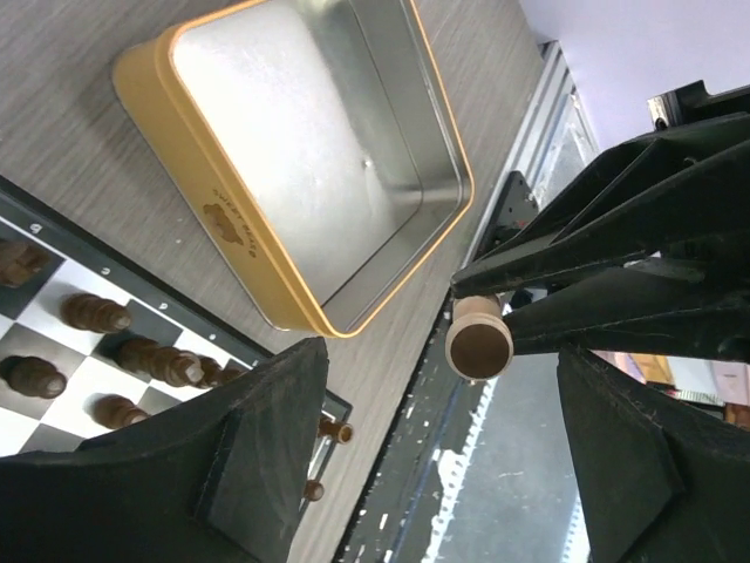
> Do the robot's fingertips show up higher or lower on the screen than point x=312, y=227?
Lower
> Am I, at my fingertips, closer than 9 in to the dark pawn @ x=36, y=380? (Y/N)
Y
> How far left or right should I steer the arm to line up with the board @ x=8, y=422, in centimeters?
Left: 17.9 cm
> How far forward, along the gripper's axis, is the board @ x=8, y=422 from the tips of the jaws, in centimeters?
0.8 cm
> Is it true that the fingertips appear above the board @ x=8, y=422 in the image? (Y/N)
Y
